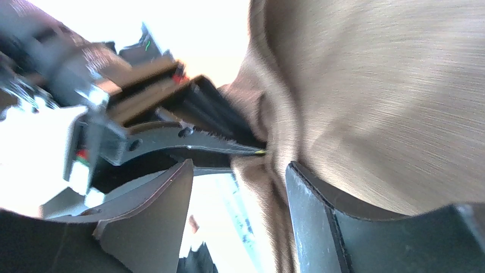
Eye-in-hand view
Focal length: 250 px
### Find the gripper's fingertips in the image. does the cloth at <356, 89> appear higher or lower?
higher

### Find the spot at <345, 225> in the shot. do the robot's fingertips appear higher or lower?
higher

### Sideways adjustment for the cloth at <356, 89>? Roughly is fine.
0.06 m to the right

